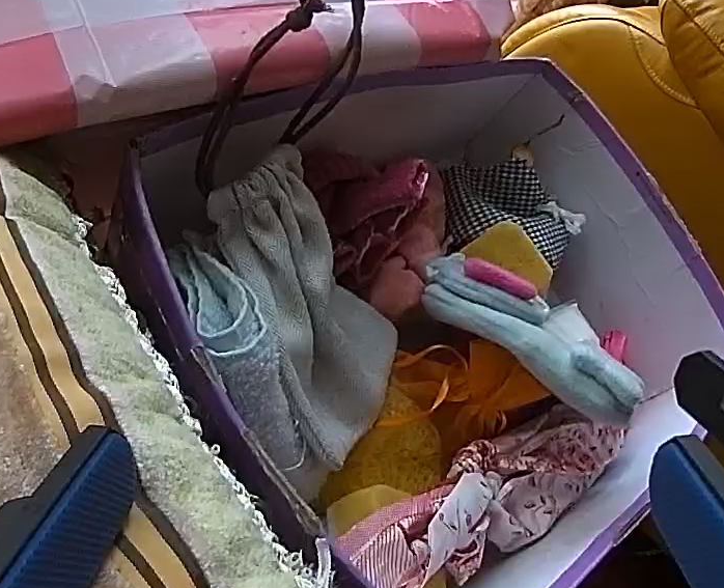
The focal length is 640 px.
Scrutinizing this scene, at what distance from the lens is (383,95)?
0.33 metres

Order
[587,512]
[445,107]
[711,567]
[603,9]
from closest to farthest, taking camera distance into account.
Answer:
[711,567] < [587,512] < [445,107] < [603,9]

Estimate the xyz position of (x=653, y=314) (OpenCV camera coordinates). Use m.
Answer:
(0.200, 0.016, 0.408)

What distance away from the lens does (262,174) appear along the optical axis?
0.26m

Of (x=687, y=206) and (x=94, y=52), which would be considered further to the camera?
(x=687, y=206)

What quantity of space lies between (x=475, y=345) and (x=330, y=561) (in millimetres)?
146

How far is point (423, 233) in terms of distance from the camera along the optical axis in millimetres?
369

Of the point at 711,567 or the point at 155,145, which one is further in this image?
the point at 155,145

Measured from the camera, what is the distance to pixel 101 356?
0.13 meters

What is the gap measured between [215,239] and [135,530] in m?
0.17

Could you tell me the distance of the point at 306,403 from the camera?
25.1 cm

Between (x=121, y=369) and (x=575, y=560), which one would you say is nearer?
(x=121, y=369)

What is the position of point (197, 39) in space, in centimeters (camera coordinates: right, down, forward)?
(-6.5, -9.8, 23.0)

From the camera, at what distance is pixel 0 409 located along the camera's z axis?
103 millimetres

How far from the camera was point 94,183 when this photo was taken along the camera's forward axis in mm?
233

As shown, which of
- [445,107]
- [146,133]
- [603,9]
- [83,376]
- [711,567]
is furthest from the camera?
[603,9]

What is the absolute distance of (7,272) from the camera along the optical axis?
0.13 metres

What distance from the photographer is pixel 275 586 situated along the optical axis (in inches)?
4.55

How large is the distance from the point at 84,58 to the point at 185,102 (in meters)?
0.04

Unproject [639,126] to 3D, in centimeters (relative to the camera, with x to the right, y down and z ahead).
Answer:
(29.5, -17.6, 61.8)

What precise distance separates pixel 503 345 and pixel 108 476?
21.8 centimetres

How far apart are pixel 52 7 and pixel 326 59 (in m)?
0.12

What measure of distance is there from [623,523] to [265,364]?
171mm
